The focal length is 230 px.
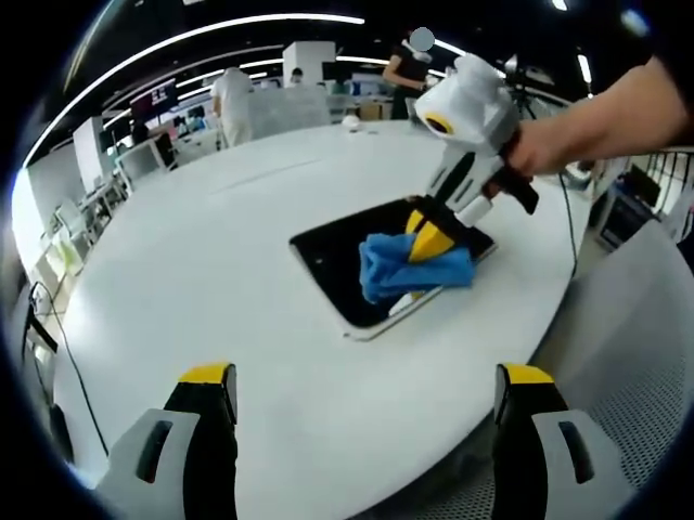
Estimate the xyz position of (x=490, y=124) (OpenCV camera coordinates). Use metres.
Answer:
(0.099, -0.107, 0.130)

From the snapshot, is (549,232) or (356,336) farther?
(549,232)

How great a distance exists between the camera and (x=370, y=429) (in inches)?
5.07

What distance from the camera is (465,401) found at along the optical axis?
13.8cm

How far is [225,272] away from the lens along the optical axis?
0.243 metres

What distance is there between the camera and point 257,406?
13.7 centimetres

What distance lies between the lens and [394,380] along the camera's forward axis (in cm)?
15.6

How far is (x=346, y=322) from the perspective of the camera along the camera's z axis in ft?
0.631

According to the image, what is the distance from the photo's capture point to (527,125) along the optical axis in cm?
13.9

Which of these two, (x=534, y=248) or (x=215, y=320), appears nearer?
(x=215, y=320)

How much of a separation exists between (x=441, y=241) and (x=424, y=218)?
3.1 cm

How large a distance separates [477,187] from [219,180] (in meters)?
0.600

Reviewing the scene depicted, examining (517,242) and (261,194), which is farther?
(261,194)

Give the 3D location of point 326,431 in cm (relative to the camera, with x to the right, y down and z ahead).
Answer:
(-2.3, 11.4, 12.7)

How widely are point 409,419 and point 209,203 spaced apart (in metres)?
0.497

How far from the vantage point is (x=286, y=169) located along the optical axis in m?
0.501

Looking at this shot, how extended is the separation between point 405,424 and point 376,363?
0.176ft

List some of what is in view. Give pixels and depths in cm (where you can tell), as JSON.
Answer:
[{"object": "crumpled blue cleaning cloth", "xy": [410, 267], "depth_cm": 22.2}, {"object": "round white table", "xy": [218, 282], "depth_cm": 23.1}, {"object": "grey mesh chair", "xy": [639, 358]}]
